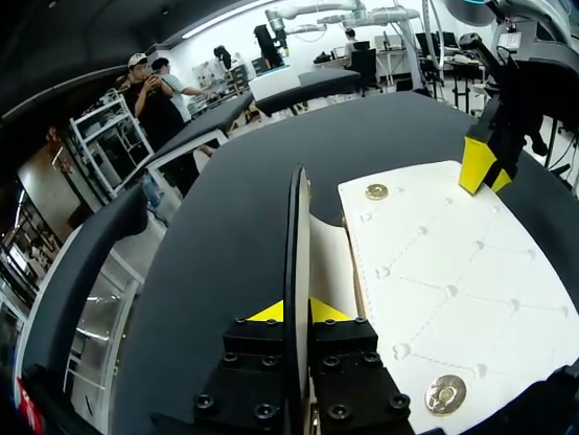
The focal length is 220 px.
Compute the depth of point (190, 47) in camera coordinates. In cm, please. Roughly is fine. The depth is 398 centimetres.
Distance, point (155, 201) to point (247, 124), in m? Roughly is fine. It comes to 2.58 metres.
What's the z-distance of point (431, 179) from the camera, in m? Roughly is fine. Depth: 0.17 metres.
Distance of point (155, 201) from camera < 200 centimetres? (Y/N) N
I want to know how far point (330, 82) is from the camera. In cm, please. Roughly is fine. The depth is 122 centimetres.
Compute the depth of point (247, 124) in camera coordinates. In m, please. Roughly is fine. Point (247, 124) sits about 4.47 metres away.
